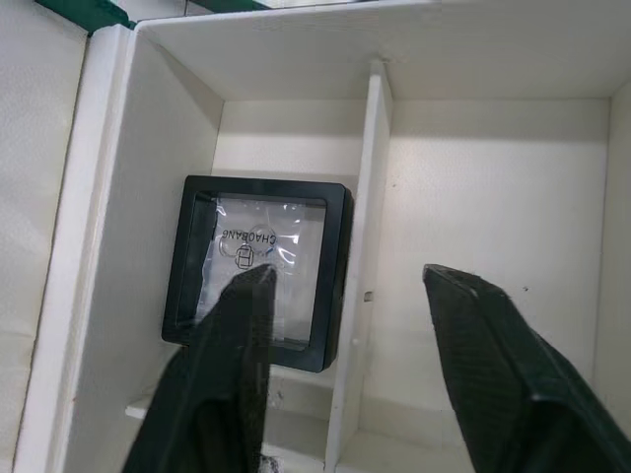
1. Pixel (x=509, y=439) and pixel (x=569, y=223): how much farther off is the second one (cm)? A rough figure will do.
6cm
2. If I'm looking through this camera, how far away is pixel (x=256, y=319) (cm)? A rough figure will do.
8cm
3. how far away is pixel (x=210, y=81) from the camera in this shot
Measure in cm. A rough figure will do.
16cm
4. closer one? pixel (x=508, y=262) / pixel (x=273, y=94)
pixel (x=508, y=262)
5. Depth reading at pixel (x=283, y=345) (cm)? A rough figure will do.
13cm
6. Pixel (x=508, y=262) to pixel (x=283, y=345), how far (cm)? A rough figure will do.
8cm
